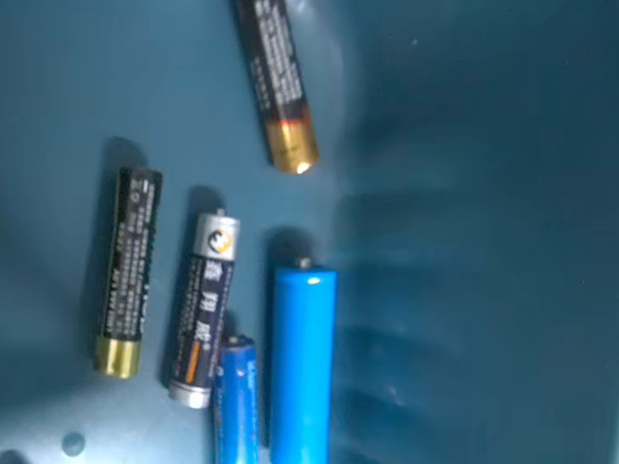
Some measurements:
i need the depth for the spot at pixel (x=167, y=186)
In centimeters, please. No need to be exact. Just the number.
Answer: 13
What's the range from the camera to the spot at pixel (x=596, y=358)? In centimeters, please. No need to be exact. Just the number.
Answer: 11
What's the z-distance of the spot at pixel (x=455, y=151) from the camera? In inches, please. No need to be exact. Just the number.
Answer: 5
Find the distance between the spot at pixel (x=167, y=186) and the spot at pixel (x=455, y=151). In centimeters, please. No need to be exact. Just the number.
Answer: 6
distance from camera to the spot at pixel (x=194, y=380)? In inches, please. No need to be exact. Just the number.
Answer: 5
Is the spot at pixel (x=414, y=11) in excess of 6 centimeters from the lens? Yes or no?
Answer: Yes
